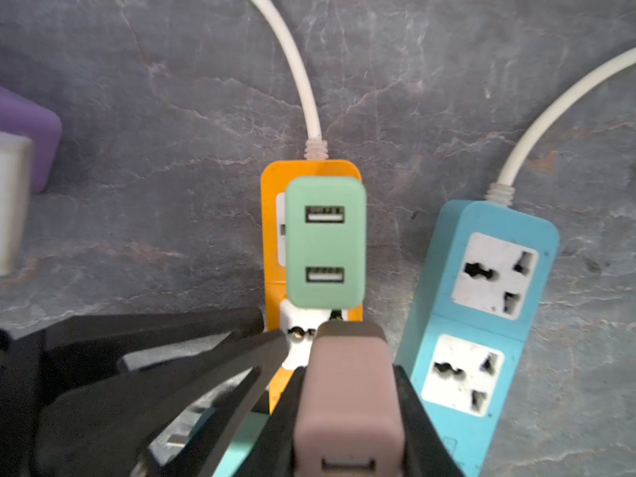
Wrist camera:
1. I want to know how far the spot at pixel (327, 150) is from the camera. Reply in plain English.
It's about 5.6 inches away.
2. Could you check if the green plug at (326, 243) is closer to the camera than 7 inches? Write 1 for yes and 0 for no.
1
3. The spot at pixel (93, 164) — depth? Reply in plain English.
It's roughly 6.9 inches from the lens.
